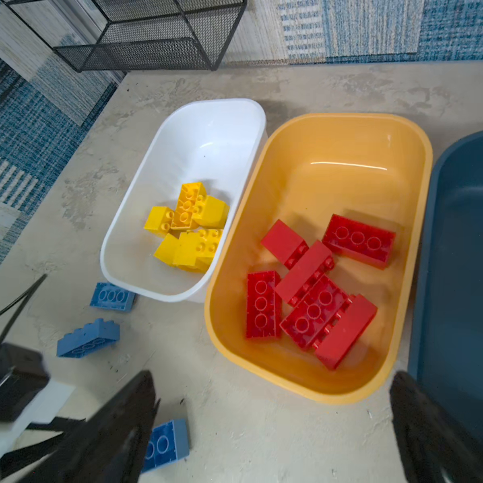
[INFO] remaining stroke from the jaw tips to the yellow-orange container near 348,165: 0.265 metres.
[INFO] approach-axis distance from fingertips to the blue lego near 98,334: 0.176 metres.
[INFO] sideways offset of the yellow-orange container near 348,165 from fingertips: Right by 0.088 metres.
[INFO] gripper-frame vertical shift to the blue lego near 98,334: Down by 0.149 metres.
